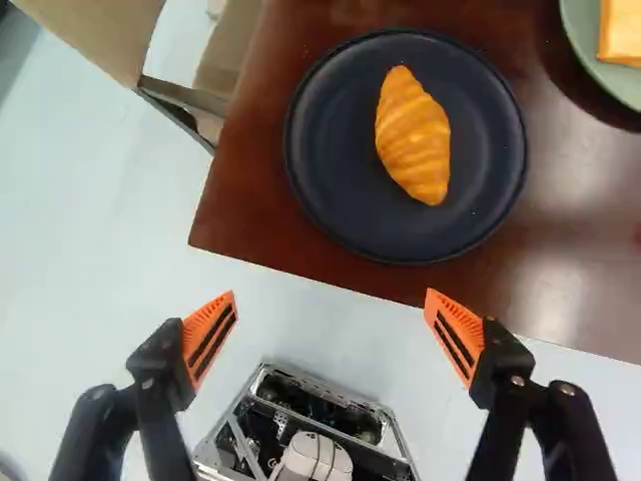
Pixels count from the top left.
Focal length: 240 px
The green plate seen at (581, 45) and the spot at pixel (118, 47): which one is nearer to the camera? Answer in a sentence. Of the green plate seen at (581, 45) and the spot at pixel (118, 47), nearest the camera position is the green plate seen at (581, 45).
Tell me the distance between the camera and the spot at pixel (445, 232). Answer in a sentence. The estimated depth of the spot at pixel (445, 232) from the camera is 24.8 centimetres.
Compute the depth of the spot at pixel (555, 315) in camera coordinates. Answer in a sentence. The camera depth at the spot at pixel (555, 315) is 24.9 centimetres.
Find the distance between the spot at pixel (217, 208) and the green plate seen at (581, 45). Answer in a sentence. As the crow flies, the spot at pixel (217, 208) to the green plate seen at (581, 45) is 45.3 centimetres.
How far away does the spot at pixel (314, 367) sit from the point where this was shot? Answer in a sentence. The camera depth at the spot at pixel (314, 367) is 92.1 centimetres.
